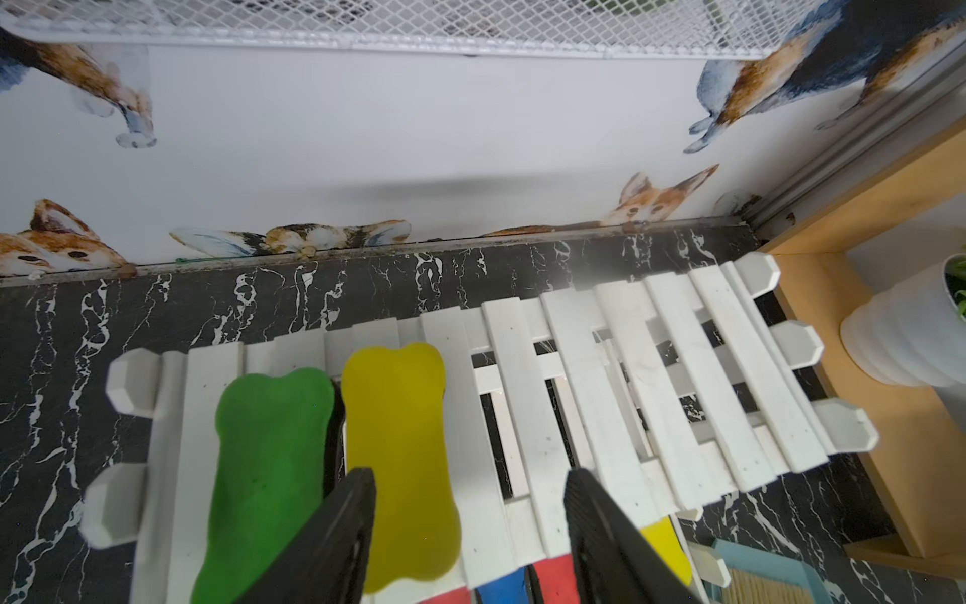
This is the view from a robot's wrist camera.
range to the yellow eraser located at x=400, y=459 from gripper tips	30 millimetres
